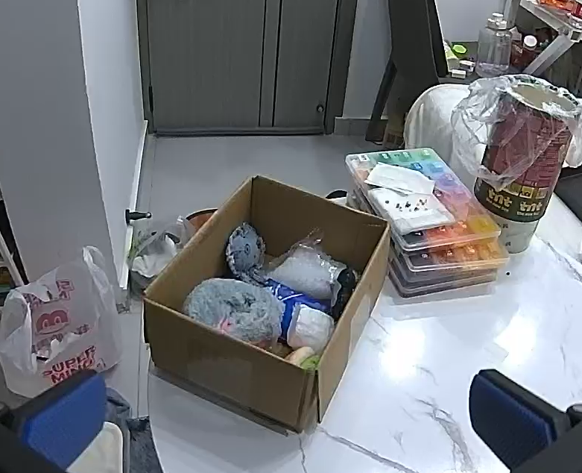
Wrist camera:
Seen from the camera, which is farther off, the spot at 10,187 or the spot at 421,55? The spot at 421,55, I'd say.
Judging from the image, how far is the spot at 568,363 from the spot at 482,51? Straight line: 1.49 m.
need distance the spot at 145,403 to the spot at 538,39 1.77 m
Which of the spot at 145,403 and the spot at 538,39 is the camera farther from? My answer is the spot at 538,39.
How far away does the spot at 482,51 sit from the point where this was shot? About 1.76 m.
